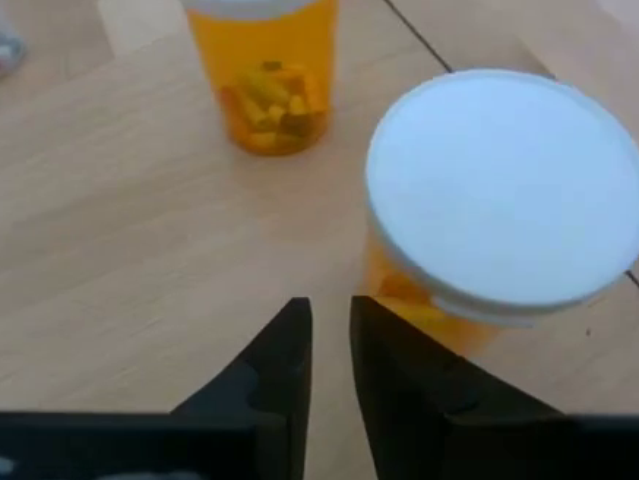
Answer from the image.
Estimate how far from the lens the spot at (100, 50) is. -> 243 mm
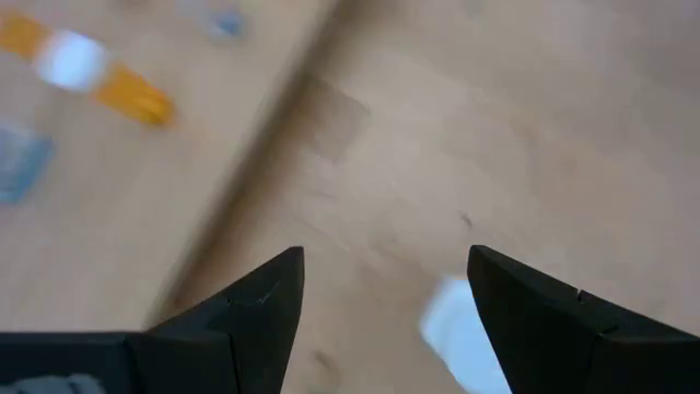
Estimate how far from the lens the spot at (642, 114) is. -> 231 mm
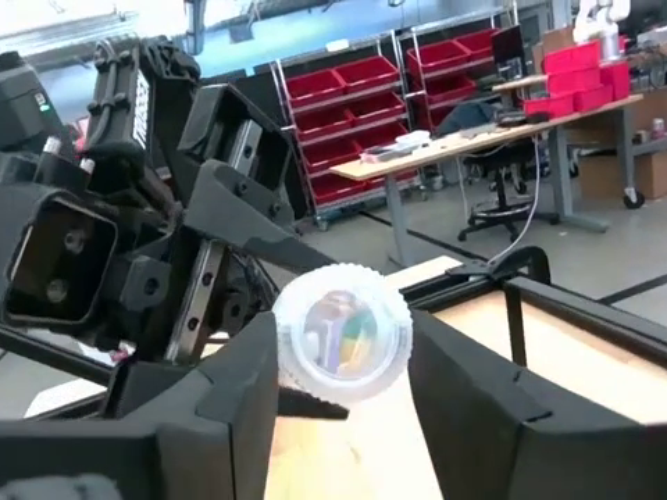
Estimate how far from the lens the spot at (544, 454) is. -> 56 mm
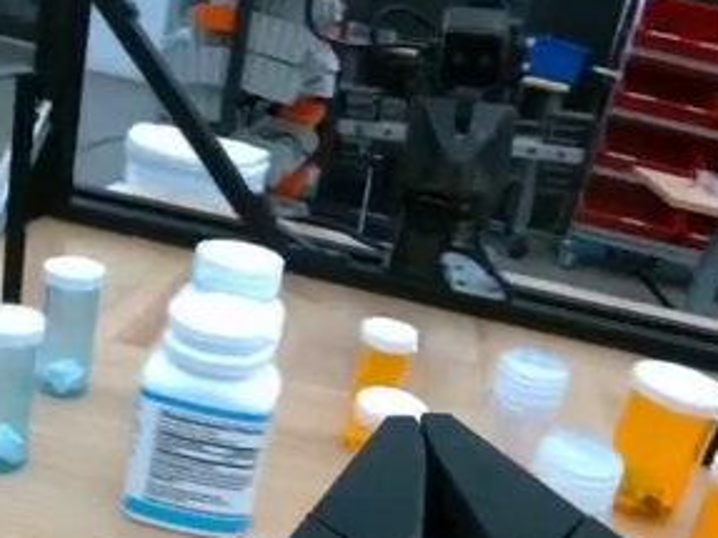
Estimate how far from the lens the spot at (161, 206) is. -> 808 mm
